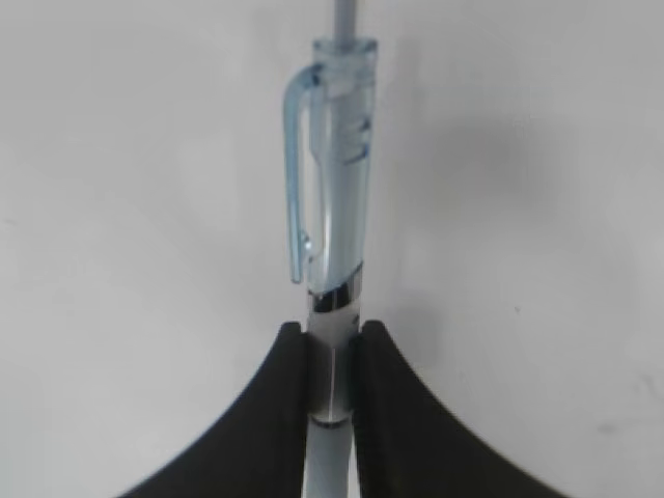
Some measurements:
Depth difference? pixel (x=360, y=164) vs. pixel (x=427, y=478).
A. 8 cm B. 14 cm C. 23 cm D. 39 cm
A
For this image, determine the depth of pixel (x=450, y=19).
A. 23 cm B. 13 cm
B
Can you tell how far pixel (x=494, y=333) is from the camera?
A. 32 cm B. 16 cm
B
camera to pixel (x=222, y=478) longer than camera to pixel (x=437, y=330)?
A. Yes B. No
B
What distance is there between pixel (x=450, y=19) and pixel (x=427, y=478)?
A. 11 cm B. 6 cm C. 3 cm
A
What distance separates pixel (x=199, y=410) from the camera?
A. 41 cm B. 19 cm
B
